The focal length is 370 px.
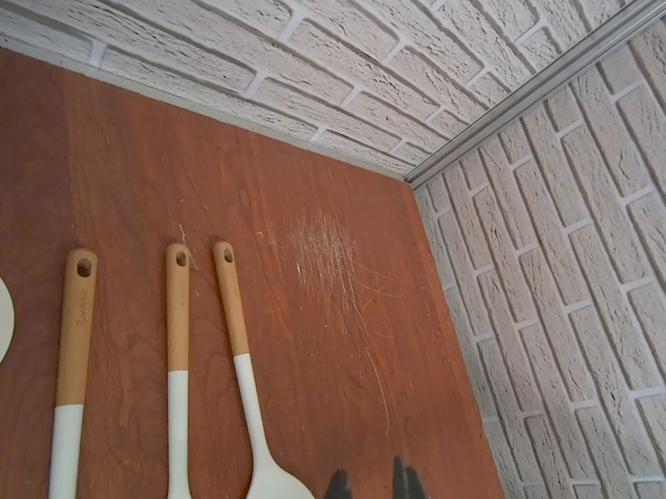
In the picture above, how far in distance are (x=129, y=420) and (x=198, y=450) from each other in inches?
2.45

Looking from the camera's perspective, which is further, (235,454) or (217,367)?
(217,367)

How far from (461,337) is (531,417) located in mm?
188

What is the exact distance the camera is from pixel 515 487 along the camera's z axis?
63.8cm

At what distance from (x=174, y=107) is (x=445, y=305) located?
1.811 feet

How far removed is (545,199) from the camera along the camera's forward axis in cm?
62.6

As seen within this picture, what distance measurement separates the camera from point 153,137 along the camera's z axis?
1.541ft

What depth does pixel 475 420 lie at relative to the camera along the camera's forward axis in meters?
0.61

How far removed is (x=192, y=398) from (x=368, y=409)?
0.23 metres

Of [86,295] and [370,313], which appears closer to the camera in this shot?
[86,295]

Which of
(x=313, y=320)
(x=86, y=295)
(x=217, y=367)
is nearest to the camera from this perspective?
(x=86, y=295)

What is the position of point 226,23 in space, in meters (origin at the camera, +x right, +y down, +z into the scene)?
(-0.118, -0.241, 0.455)

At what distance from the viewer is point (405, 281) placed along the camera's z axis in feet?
2.21

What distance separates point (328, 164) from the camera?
0.69 metres

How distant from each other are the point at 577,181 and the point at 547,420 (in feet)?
1.31

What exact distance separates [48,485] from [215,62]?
43.4 centimetres

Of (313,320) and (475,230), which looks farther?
(475,230)

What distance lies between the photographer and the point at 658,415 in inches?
19.27

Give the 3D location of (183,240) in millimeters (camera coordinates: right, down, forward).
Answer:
(-159, -7, 423)

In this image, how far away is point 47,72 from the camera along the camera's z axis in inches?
16.64

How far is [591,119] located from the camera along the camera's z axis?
22.70 inches

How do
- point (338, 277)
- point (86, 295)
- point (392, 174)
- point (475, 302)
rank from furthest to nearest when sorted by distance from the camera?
point (392, 174) → point (475, 302) → point (338, 277) → point (86, 295)

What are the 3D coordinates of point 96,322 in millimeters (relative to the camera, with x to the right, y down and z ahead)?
(-197, 59, 334)
